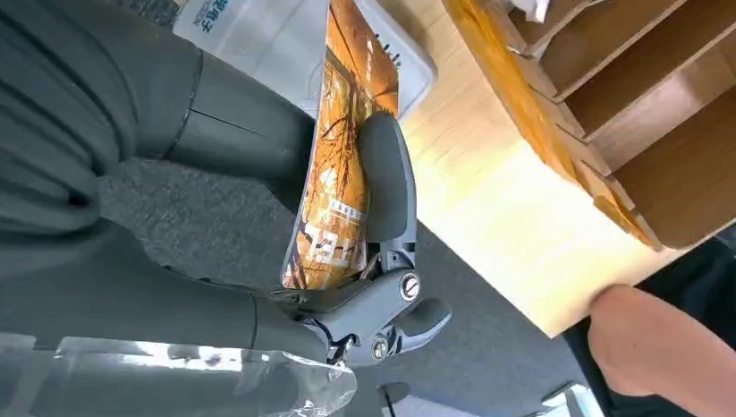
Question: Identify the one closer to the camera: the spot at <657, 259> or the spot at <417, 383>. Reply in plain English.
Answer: I'd say the spot at <657, 259>.

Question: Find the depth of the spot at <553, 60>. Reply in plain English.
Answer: The spot at <553, 60> sits about 7.3 inches away.

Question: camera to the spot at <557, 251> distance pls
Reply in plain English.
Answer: The spot at <557, 251> sits about 16.8 inches away.

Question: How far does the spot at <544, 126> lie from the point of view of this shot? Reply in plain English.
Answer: About 8.6 inches.

